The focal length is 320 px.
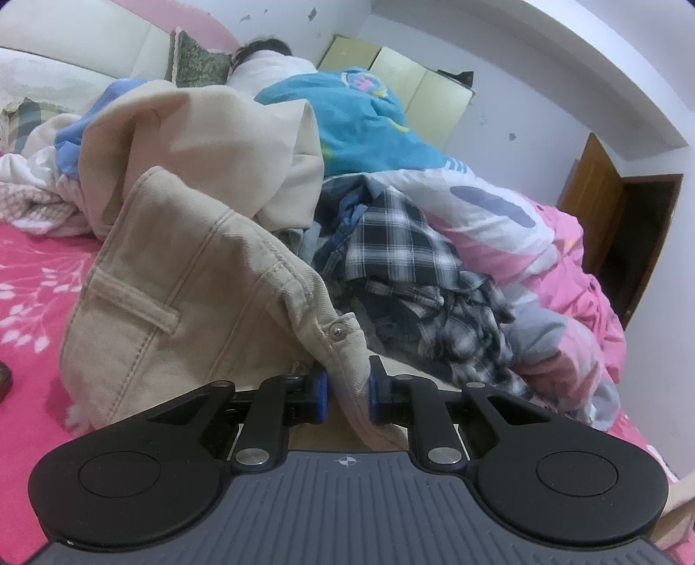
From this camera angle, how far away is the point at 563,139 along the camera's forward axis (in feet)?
6.76

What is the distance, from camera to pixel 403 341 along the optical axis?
1.388ft

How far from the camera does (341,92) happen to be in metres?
0.57

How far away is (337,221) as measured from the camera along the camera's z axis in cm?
47.2

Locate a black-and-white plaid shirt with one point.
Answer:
(404, 244)

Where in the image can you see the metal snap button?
[335,330]

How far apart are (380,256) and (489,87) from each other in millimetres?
2527

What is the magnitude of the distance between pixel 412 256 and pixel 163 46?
0.98m

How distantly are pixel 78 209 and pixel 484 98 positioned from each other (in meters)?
2.70

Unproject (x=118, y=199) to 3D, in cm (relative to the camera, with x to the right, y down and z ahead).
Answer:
(-25.7, -9.6, 28.9)

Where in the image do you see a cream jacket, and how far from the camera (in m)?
(209, 131), 0.269 m

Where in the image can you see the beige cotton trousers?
[183, 278]

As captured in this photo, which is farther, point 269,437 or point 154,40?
point 154,40

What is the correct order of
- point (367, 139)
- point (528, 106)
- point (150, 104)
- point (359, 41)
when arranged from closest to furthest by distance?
point (150, 104) < point (367, 139) < point (359, 41) < point (528, 106)

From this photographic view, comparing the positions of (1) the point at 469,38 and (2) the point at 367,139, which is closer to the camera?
(2) the point at 367,139

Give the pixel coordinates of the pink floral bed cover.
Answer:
(31,278)

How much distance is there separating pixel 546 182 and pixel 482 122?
0.70 meters

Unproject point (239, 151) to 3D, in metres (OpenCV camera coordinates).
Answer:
(-0.108, -0.133, 0.292)

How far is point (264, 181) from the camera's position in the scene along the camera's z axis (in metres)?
0.33

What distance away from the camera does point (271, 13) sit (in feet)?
3.69

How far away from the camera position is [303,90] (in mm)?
561

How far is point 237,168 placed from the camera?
0.983ft
